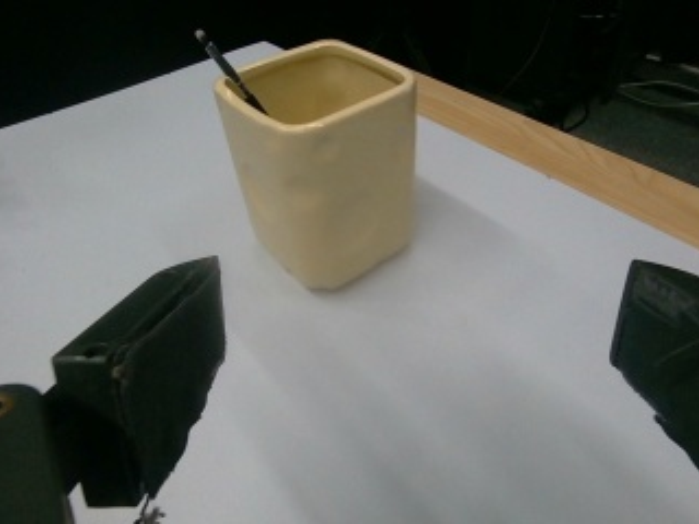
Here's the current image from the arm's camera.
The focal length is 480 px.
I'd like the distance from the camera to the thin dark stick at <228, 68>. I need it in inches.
around 9.6 in
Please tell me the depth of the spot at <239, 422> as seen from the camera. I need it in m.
around 0.230 m
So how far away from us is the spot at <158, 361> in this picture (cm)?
around 7.1 cm
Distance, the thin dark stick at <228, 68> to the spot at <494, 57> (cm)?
around 156.1 cm
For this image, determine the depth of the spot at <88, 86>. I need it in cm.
around 68.7 cm
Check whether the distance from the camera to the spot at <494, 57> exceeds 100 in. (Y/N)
N
